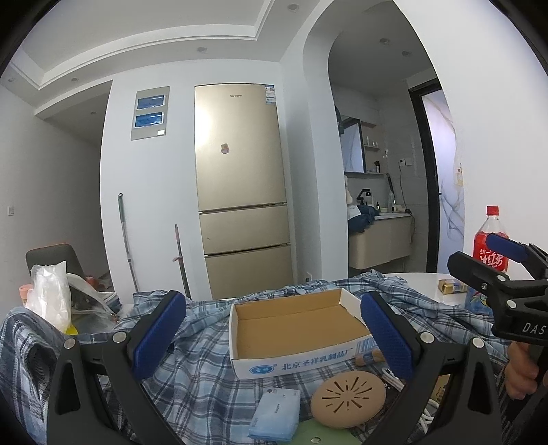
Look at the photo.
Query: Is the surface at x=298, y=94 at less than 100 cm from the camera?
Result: No
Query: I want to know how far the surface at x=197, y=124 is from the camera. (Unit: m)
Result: The camera is 1.06 m from the surface at x=197, y=124.
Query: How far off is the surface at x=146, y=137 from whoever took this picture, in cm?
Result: The surface at x=146, y=137 sits about 139 cm away.
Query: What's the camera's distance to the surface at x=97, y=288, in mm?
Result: Roughly 1998 mm from the viewpoint.
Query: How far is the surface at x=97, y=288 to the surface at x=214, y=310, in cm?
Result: The distance is about 278 cm.
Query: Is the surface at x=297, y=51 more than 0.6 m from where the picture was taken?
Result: Yes
